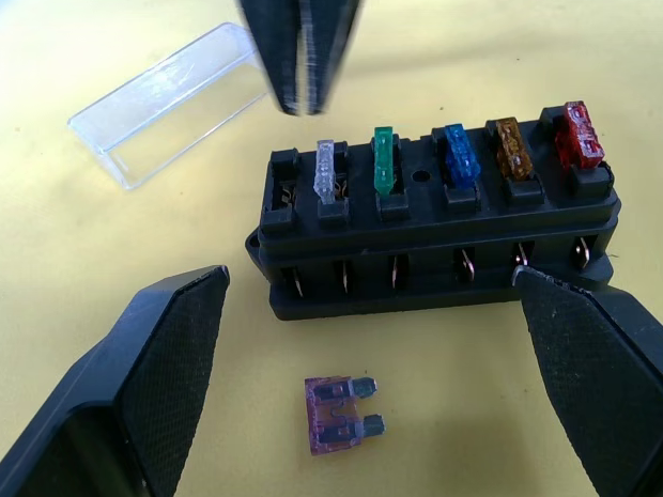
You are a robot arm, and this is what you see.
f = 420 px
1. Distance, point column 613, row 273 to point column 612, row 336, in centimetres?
Best guess: 5.4 cm.
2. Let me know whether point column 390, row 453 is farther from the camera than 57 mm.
yes
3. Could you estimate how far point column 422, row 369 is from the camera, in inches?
About 4.4 in.
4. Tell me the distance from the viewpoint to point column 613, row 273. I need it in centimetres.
Depth: 10.9 cm.
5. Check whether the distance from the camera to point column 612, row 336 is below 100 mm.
yes
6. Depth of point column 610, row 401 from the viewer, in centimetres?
Close to 6.6 cm.
